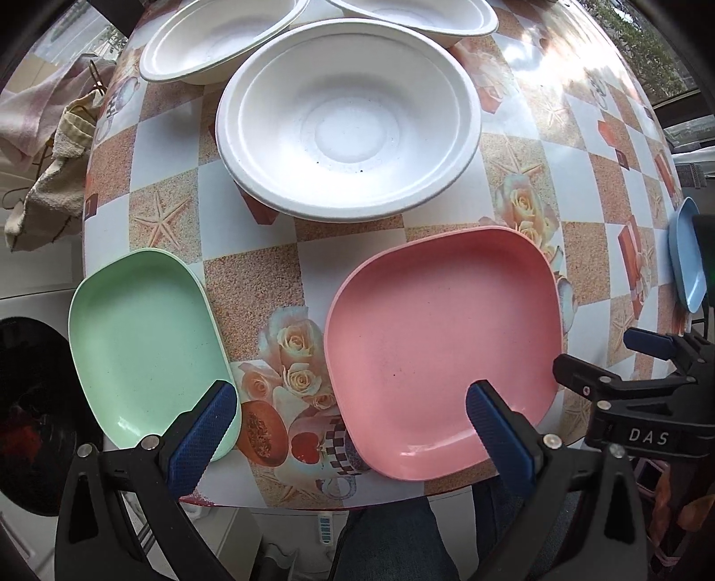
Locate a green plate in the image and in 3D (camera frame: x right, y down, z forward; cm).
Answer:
(143,344), at (-16.1, 3.1, 16.7)

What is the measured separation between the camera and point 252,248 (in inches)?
6.39

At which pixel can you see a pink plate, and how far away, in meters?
(442, 352), 0.170 meters

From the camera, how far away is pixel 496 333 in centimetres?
16.9

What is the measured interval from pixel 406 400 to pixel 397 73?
0.700ft

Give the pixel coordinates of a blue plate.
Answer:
[686,254]

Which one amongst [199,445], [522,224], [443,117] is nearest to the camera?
[199,445]

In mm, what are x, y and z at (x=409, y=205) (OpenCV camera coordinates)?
(27, -47, 125)

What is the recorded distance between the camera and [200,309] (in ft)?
0.538

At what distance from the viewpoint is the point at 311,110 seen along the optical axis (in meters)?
0.147

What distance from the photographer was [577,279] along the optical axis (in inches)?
6.64

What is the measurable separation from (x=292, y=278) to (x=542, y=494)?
0.161m

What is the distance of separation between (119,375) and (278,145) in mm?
223

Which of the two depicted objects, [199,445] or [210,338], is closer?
[199,445]

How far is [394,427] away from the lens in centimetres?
17.5

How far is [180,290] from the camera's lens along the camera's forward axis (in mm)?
162

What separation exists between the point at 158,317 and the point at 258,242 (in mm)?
95

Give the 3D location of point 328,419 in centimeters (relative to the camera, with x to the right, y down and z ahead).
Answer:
(-1.6, 7.9, 17.8)

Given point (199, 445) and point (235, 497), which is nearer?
point (199, 445)

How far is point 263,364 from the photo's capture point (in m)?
0.172
